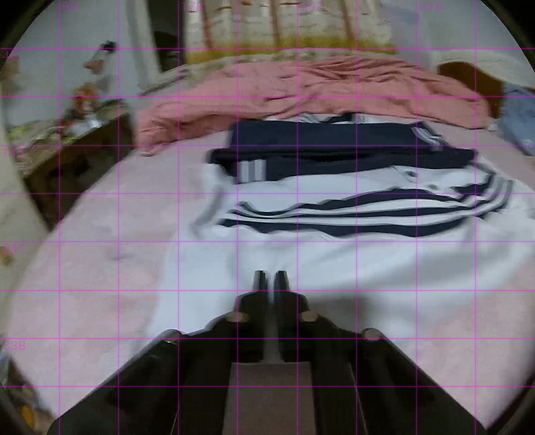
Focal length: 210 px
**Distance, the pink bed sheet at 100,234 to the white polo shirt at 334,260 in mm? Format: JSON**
{"answer_mm": 346}

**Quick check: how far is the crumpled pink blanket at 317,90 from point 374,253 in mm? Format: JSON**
{"answer_mm": 725}

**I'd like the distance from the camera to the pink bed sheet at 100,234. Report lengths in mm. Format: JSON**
{"answer_mm": 260}

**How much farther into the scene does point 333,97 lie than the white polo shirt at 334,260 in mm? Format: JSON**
{"answer_mm": 469}

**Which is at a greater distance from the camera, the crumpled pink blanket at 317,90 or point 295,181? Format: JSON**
{"answer": "crumpled pink blanket at 317,90"}

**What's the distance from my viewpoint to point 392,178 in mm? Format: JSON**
{"answer_mm": 242}

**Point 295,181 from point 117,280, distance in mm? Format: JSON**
{"answer_mm": 253}

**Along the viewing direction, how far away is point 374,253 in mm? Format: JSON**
{"answer_mm": 135}

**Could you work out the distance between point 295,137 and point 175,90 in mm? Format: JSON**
{"answer_mm": 1227}

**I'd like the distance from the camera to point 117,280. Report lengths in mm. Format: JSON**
{"answer_mm": 177}

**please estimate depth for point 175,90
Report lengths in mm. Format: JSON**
{"answer_mm": 1081}

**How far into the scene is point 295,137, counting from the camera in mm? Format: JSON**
{"answer_mm": 367}

